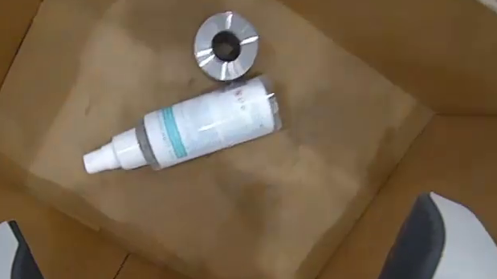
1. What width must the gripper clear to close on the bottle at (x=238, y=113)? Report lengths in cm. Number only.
3.8
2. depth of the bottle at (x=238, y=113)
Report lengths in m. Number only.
0.261
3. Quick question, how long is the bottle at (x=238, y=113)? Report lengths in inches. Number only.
5.6
